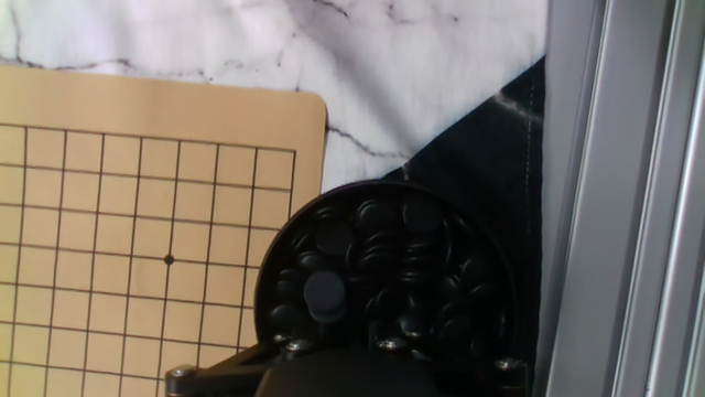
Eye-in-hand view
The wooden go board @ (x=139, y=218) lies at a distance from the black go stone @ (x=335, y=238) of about 12.5 cm.
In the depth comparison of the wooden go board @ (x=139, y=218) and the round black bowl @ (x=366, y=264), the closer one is the round black bowl.
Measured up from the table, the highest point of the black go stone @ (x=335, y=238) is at 3.9 cm.
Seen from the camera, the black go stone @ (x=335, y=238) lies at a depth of 25.4 cm.
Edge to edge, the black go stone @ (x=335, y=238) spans 1.9 cm.
